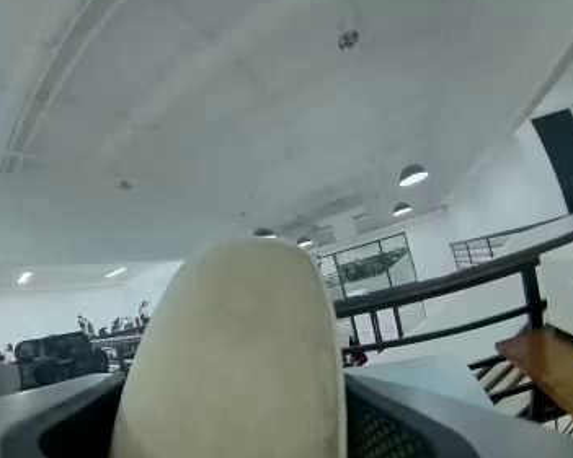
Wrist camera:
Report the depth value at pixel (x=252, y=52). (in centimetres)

234.9

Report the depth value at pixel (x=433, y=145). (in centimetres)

465.3

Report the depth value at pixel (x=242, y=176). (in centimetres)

442.8

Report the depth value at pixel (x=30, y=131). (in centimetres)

177.6

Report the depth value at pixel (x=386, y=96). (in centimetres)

337.1

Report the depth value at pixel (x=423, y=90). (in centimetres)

329.6

